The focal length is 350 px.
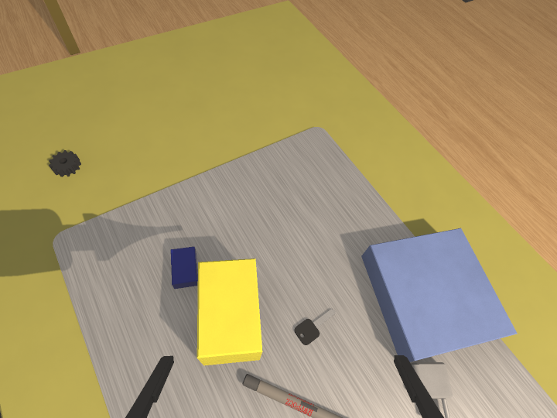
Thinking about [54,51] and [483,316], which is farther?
[54,51]

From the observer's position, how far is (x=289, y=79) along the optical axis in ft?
1.811

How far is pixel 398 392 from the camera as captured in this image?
0.340 metres

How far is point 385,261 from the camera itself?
1.217 ft

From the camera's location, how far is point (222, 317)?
0.301 metres

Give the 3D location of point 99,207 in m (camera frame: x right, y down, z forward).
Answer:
(-0.212, -0.001, 0.412)

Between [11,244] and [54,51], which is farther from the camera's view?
[54,51]

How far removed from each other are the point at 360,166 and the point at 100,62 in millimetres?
423

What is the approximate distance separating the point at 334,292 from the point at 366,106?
0.993ft

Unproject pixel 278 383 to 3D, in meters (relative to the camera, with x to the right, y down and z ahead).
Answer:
(0.000, 0.167, 0.334)

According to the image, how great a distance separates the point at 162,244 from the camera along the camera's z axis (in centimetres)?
39.4

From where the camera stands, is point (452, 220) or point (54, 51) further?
point (54, 51)

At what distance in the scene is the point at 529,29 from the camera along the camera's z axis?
2.056 metres

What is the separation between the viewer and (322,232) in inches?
16.51

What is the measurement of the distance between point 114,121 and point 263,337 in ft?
1.144

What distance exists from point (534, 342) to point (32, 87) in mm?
713

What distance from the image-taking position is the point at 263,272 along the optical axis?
388mm
